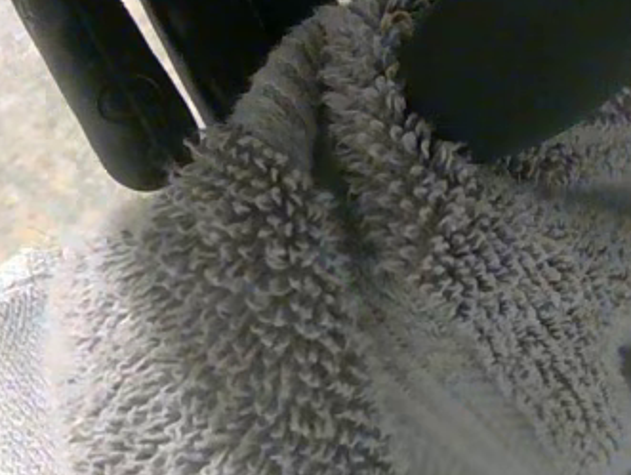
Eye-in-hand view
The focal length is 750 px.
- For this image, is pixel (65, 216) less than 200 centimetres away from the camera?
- yes
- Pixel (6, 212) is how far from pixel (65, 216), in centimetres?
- approximately 5 centimetres
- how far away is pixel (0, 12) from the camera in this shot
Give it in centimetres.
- approximately 65 centimetres
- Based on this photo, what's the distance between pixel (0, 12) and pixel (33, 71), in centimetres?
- approximately 6 centimetres
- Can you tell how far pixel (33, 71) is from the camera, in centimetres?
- approximately 66 centimetres
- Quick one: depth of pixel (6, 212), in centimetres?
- approximately 68 centimetres
